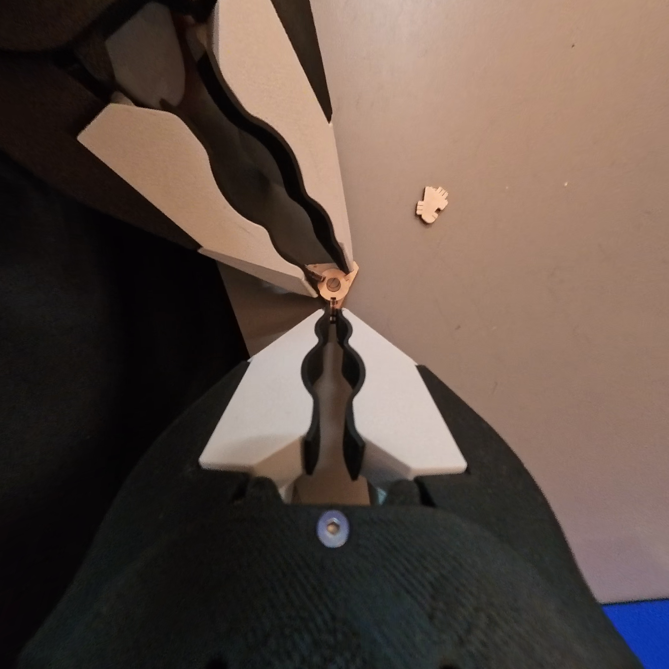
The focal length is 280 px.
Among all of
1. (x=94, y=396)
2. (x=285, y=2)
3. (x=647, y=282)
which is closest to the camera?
(x=285, y=2)

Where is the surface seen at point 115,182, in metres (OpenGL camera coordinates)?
(-0.064, 0.044, -0.082)

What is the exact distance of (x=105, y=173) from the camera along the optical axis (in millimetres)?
80

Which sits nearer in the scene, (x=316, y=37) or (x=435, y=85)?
(x=316, y=37)

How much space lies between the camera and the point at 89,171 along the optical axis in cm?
7.8

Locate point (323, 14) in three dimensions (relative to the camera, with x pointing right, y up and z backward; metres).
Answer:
(-0.005, 0.148, -0.130)

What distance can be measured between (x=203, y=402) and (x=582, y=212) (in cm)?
19.7

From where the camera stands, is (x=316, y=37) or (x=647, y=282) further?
(x=647, y=282)

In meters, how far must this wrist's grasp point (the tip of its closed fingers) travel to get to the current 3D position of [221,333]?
0.078

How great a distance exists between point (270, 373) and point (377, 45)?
6.28 inches

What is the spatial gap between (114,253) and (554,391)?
259 millimetres

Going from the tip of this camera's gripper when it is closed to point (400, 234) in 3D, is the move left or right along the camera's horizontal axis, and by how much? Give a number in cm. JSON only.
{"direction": "right", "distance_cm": 3.6}

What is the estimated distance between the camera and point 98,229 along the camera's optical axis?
0.138 metres

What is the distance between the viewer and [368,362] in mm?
95

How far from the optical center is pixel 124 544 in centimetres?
5.1

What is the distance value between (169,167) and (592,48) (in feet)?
0.624

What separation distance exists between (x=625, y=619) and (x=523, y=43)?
1.197 ft

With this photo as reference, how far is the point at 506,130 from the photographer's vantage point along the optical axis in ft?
0.453

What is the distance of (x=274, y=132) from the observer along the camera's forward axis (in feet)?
0.313

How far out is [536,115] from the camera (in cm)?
13.6

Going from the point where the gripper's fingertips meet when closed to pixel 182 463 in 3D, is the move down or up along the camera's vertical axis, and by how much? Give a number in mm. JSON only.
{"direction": "down", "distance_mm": 44}

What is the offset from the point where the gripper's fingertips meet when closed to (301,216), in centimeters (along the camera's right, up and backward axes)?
(-1.8, 5.0, -0.1)

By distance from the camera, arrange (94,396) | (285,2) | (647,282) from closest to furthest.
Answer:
(285,2)
(94,396)
(647,282)

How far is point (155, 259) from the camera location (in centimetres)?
15.5

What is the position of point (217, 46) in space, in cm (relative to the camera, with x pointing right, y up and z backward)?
(-3.3, 8.1, -7.9)

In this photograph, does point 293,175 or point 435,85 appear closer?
point 293,175

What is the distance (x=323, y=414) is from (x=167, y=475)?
12.8 cm
